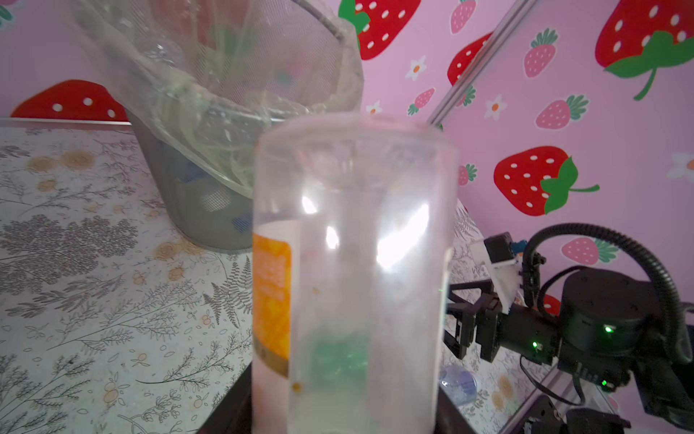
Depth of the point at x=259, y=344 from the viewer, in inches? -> Approx. 2.5 inches.
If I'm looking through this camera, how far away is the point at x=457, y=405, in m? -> Approx. 0.443 metres.
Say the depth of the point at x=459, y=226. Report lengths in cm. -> Approx. 70.2 centimetres.
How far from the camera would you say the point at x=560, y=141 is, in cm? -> Approx. 59.1 centimetres.
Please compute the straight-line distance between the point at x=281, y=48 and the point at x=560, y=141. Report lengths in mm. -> Approx. 671 millimetres.
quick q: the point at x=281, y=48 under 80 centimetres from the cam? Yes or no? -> Yes.
